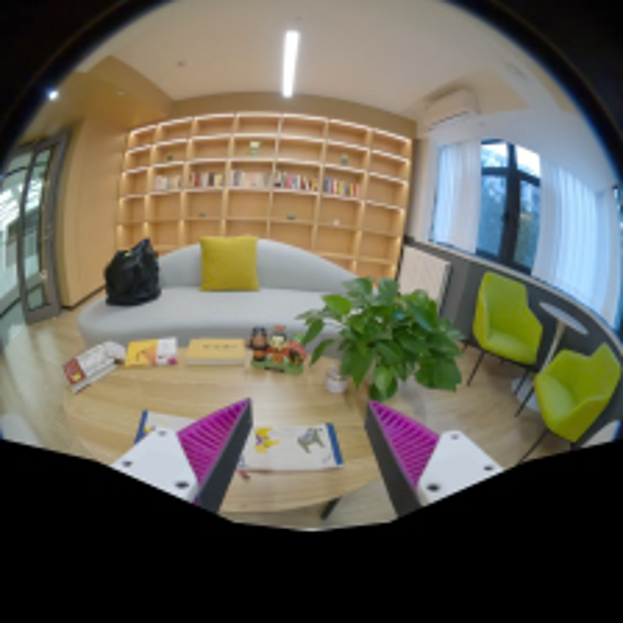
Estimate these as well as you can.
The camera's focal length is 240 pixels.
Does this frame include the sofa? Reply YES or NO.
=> YES.
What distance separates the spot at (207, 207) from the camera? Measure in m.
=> Maybe 2.67 meters.
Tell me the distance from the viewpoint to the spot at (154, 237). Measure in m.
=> I'd say 2.65 meters.
